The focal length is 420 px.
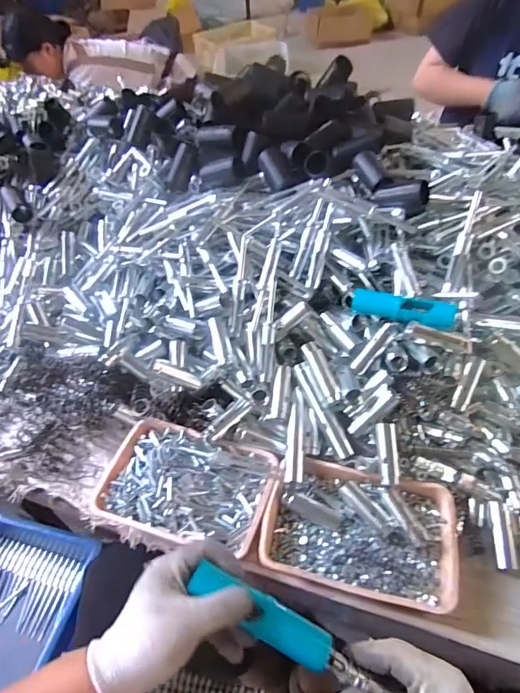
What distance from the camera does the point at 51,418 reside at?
1.984 feet

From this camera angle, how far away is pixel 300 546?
47.2 centimetres

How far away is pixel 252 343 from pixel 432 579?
1.117 ft

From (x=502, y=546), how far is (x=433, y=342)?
23.9cm

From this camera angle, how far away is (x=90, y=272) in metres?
0.681

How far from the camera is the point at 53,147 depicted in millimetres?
744

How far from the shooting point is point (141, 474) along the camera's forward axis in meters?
0.516

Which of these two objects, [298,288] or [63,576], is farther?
[63,576]

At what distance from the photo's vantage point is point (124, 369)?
0.585 metres

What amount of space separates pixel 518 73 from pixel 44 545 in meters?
1.640

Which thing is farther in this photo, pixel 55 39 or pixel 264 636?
pixel 55 39

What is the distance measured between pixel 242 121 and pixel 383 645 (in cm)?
65.5

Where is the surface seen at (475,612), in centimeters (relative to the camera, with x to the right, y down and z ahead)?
(22.7, 28.3, 44.0)

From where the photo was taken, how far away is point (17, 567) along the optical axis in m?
0.766

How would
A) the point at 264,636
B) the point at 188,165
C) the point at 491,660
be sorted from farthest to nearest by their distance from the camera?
the point at 188,165 > the point at 491,660 > the point at 264,636

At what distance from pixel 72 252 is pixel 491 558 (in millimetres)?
736

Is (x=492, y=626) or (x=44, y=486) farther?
(x=44, y=486)

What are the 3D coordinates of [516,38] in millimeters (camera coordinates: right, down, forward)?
(673, -807, 1198)

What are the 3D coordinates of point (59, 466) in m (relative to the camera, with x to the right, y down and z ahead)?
(-0.275, 0.165, 0.559)

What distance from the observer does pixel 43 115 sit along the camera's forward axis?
77.7 centimetres

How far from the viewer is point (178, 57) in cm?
194.0

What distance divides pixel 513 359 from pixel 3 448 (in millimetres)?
690

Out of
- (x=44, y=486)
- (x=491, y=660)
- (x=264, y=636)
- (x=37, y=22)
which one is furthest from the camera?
(x=37, y=22)
